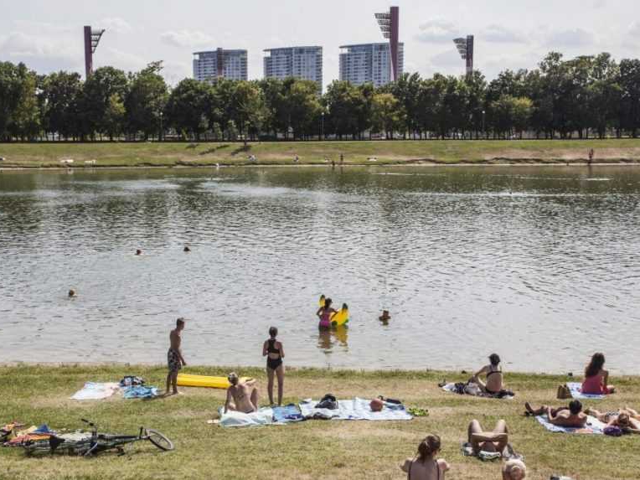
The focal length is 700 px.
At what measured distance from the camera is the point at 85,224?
5748 cm

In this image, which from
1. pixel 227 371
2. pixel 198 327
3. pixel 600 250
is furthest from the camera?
pixel 600 250

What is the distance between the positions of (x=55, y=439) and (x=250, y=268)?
26320 millimetres

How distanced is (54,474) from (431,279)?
27587mm

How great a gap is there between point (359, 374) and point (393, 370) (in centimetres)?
145

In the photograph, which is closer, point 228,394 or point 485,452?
point 485,452

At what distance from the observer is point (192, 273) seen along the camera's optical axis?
39607mm

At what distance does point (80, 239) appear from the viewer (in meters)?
50.4

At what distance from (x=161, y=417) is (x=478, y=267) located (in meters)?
27.4

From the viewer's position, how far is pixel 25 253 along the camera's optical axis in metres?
44.9

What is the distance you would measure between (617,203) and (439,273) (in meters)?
39.5

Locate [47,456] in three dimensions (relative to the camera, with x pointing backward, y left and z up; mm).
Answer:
(-14351, 5680, -4523)

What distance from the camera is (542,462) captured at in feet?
47.9

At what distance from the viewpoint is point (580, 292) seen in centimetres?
3548

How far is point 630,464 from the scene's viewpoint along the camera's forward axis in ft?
47.7

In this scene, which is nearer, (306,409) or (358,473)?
(358,473)

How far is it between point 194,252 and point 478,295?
765 inches

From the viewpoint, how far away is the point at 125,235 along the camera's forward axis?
171 feet

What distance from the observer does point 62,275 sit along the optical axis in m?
38.6

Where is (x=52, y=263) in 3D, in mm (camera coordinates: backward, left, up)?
(-41666, 16180, -1420)

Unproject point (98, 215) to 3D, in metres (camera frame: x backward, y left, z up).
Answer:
(-62.21, 19.93, 2.19)

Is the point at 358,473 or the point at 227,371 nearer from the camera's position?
the point at 358,473

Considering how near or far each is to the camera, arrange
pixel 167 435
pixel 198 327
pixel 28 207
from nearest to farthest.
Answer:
pixel 167 435, pixel 198 327, pixel 28 207
